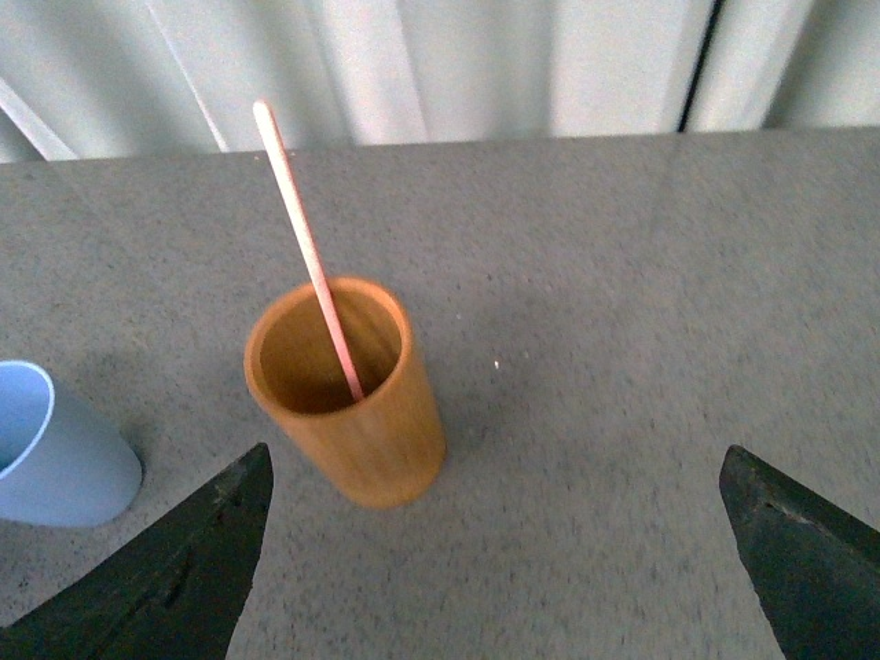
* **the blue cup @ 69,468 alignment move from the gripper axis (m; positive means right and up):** -0.212, -0.141
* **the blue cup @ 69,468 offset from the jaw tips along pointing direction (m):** 0.145
